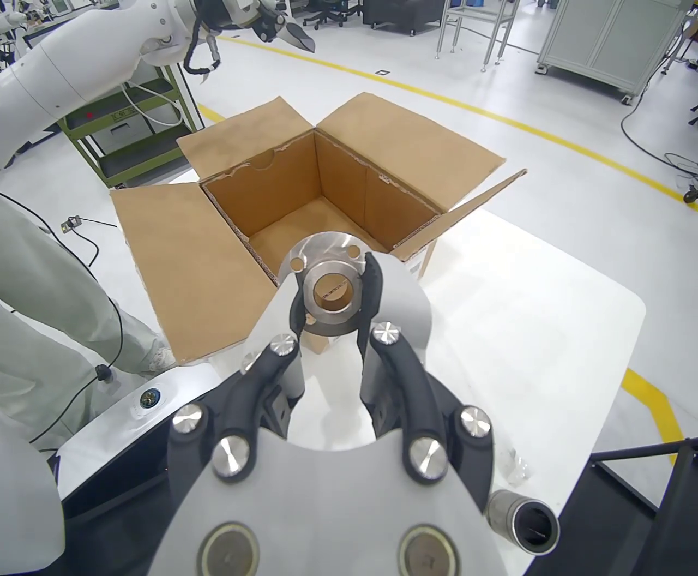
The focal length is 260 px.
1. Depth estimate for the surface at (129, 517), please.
roughly 0.499m
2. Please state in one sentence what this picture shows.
A robotic gripper holds a round metal flanged part in front of an open cardboard box on a white table.
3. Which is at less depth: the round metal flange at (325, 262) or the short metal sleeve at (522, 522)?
the round metal flange
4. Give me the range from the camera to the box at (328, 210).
roughly 0.572m
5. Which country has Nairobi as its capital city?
Nairobi is the capital city of Kenya.
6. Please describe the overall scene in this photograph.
The photograph shows an indoor workspace with a pale floor marked by yellow lines, viewed from above a two-fingered gripper that is grasping a ring-shaped metal part. An open, empty-looking cardboard box stands on a white table, and a hollow metal cylinder lies near the table's edge. A white robotic arm, a green shelved cart and grey cabinets are visible in the surrounding area.
